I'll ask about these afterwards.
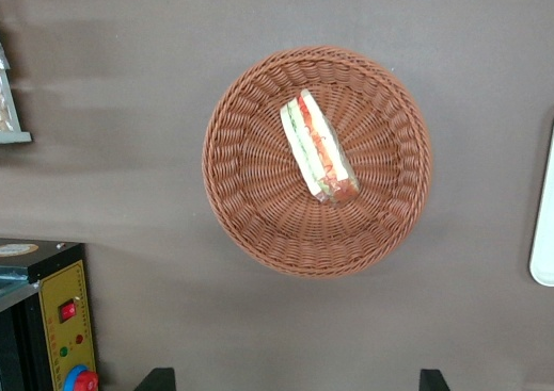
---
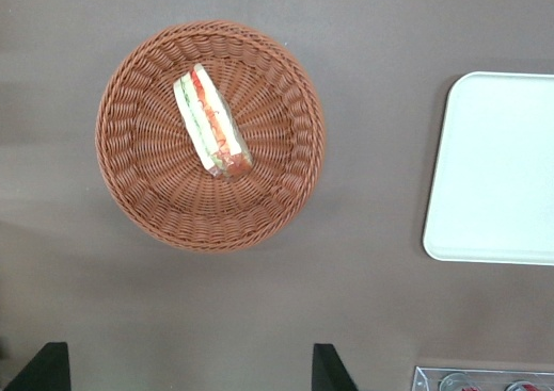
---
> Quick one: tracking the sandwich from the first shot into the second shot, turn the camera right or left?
left
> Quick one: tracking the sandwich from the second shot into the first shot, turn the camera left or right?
right
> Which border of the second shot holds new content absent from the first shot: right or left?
right
